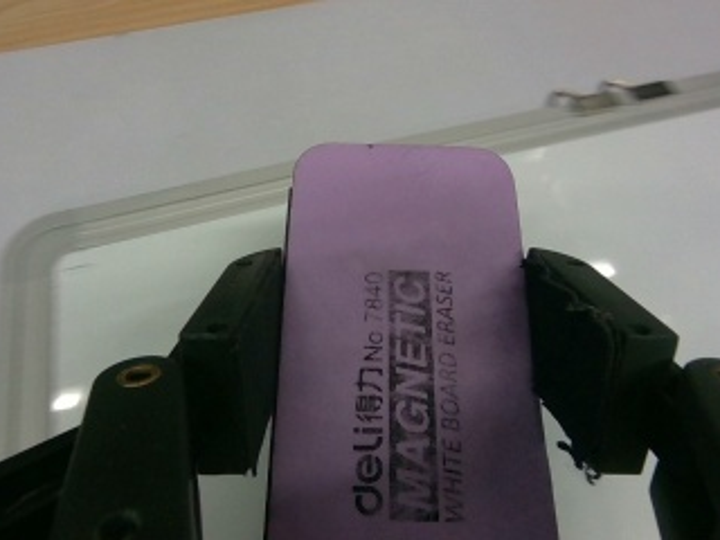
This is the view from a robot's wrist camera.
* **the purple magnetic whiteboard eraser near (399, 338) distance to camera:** 85 millimetres
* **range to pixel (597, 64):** 222 millimetres
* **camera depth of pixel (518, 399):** 82 millimetres
